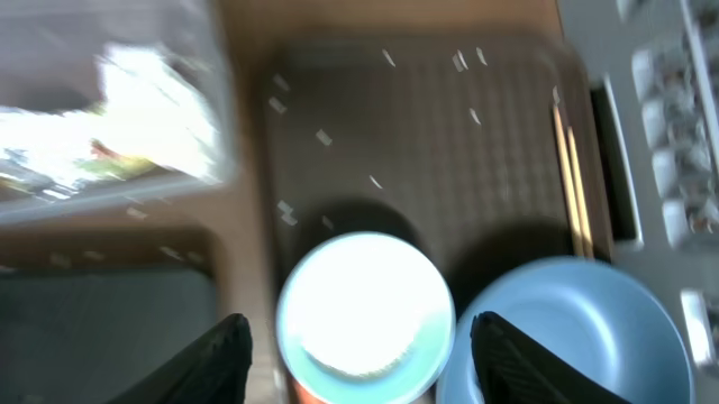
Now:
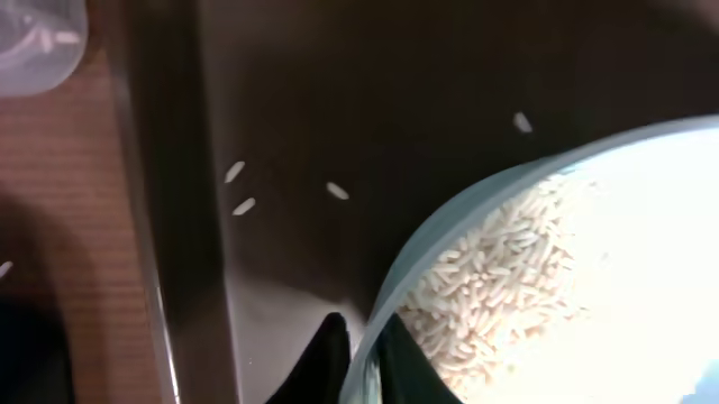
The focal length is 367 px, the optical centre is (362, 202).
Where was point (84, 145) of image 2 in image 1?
[229, 207]
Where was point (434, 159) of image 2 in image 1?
[347, 198]
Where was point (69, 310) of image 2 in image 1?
[217, 273]
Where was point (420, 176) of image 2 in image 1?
[344, 204]
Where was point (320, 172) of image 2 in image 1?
[311, 207]
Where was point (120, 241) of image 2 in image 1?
[240, 241]
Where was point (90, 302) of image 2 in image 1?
[226, 268]
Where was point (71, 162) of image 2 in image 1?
[223, 214]
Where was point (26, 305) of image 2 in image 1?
[201, 273]
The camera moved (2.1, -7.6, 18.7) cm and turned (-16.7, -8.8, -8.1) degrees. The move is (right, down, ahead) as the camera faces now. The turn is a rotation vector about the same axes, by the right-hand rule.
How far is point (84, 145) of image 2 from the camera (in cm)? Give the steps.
Same point in image 1: (229, 207)
Lens distortion: small
Without the rotation = (229, 207) rotated by (16.7, 8.8, 8.1) degrees = (294, 84)
Shift in x = 294 - 84 = 210 px
Pixels from centre = 294 - 362 = -68 px
Depth = (focal length · move right - pixels from centre · move ahead) / shift = (367 · 2.1 - (-68) · 18.7) / 210 = (770.7 - (-1271.6)) / 210 = 2042.3 / 210 = 9.7 cm
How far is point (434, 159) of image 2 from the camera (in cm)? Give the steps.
Same point in image 1: (347, 198)
Lens distortion: small
Without the rotation = (347, 198) rotated by (16.7, 8.8, 8.1) degrees = (413, 89)
Shift in y = 89 - 159 = -70 px
Pixels from centre = 89 - 202 = -113 px
Depth = (focal length · move down - pixels from centre · move ahead) / shift = (367 · (-7.6) - (-113) · 18.7) / (-70) = (-2789.2 - (-2113.1)) / (-70) = -676.1 / (-70) = 9.7 cm
